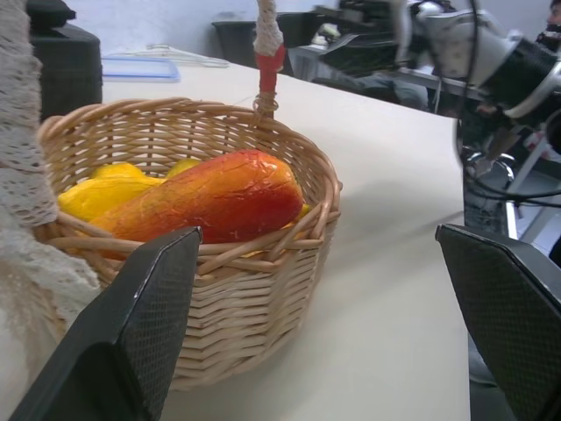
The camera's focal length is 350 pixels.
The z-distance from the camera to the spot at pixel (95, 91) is 454 mm.
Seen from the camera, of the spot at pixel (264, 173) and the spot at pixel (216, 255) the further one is the spot at pixel (264, 173).
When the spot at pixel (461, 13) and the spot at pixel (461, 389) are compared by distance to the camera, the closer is the spot at pixel (461, 389).
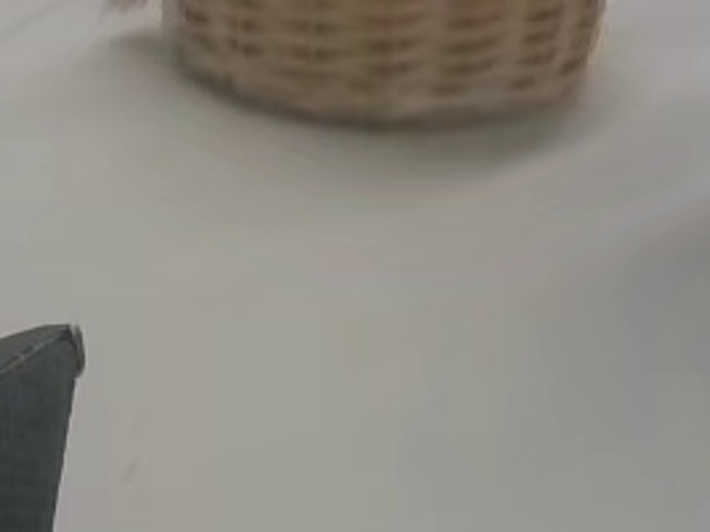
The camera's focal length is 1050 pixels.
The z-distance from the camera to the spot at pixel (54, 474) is 94 mm.
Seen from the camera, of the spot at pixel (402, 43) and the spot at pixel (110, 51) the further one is the spot at pixel (110, 51).
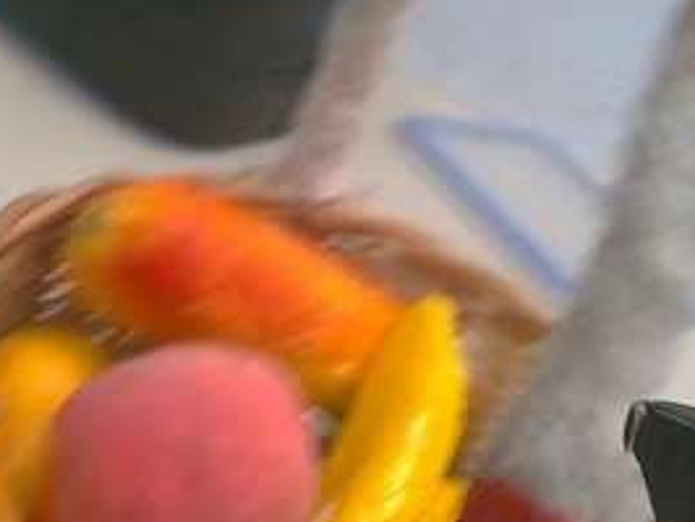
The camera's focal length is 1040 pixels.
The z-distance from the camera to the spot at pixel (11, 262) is 250 mm.
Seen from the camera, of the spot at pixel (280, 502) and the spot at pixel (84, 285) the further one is the spot at pixel (84, 285).
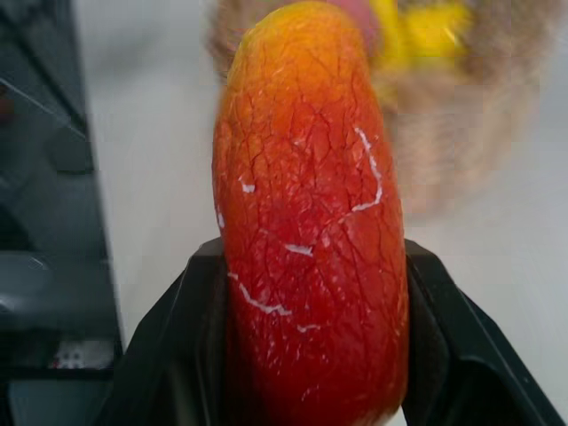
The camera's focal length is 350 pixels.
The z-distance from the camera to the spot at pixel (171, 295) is 63 mm.
